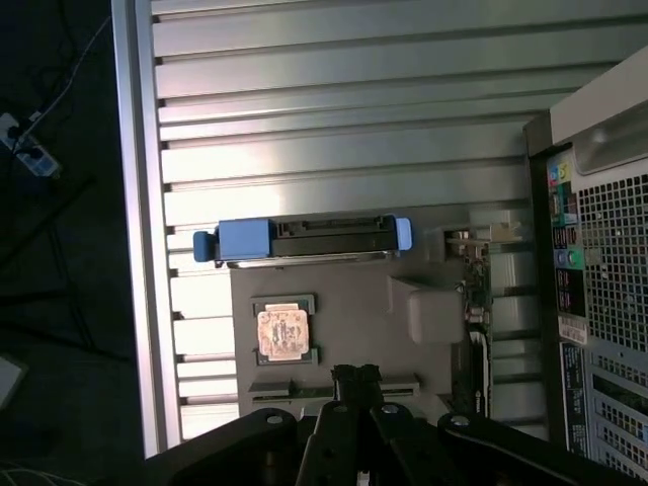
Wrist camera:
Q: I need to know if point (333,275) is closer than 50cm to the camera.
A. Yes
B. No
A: A.
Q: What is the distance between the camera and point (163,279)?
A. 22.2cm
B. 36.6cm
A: B.
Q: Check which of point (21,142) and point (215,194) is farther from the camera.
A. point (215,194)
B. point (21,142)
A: B.
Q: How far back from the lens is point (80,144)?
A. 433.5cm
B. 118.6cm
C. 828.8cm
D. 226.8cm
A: B.
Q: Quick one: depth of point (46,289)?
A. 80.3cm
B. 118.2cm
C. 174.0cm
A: B.
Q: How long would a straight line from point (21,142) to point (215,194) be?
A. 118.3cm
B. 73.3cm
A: A.
